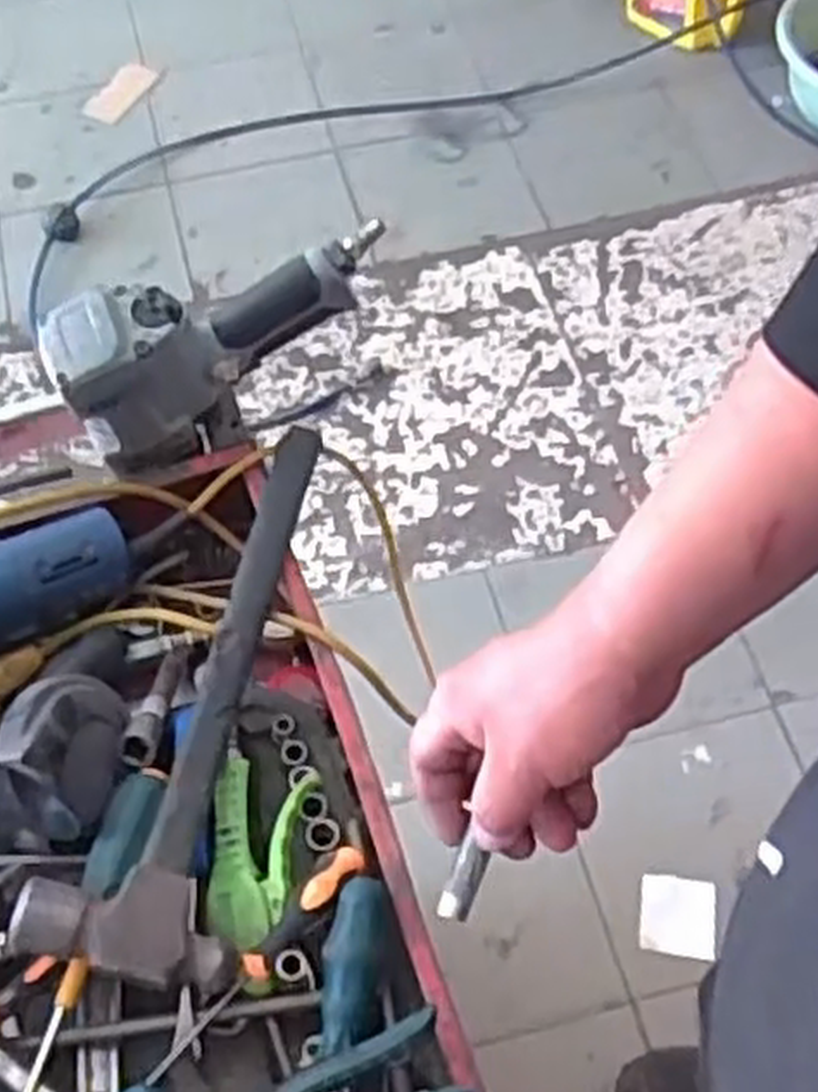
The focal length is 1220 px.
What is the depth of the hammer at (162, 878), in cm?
70.7
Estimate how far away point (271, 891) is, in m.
0.660
